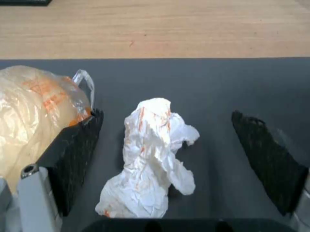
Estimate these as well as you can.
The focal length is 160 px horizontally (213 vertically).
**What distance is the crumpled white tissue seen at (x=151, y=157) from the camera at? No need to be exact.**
10cm

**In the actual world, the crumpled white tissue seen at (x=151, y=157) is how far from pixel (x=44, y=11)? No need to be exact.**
31cm

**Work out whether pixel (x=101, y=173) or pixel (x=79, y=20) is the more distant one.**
pixel (x=79, y=20)

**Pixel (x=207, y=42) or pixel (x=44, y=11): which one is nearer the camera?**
pixel (x=207, y=42)

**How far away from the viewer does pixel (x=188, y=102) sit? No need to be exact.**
17cm

